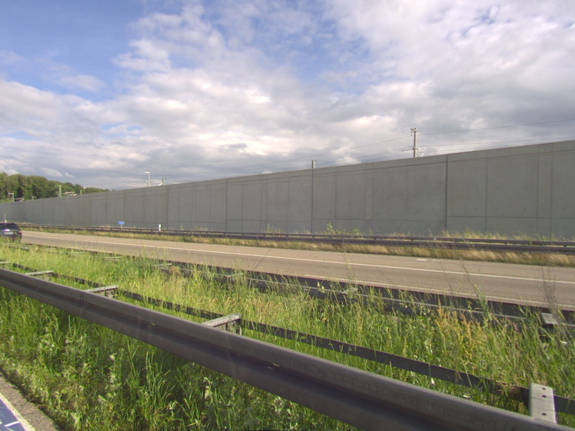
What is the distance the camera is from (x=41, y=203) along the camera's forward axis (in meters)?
65.9

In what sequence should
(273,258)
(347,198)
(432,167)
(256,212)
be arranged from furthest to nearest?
(256,212) > (347,198) > (432,167) > (273,258)

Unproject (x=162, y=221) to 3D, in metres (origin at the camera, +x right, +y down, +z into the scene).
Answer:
(-14.76, 0.63, 41.54)

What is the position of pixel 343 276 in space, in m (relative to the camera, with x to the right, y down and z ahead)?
(1.62, 1.72, 10.64)

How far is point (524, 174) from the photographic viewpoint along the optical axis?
20645 millimetres

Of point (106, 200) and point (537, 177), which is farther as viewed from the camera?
point (106, 200)

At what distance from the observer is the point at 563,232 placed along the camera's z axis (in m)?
19.6

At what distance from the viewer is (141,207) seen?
44376 millimetres

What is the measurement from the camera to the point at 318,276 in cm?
1059

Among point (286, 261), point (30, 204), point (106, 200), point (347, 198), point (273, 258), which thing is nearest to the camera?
point (286, 261)

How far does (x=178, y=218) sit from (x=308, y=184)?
17660 mm

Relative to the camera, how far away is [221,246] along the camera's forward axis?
24830 millimetres

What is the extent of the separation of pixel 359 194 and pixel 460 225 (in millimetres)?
6996

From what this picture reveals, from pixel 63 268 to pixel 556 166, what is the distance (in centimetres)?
2302

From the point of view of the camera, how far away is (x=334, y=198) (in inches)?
1095

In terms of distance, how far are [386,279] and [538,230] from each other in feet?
48.9

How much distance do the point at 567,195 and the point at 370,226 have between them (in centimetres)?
1091

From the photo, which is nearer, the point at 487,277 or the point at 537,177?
the point at 487,277

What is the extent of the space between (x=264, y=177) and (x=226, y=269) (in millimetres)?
20861

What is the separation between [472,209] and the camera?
22.2 metres

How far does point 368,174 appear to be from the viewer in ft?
85.9

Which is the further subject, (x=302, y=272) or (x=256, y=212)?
(x=256, y=212)

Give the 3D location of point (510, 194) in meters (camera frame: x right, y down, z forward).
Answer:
(12.59, -1.17, 21.04)
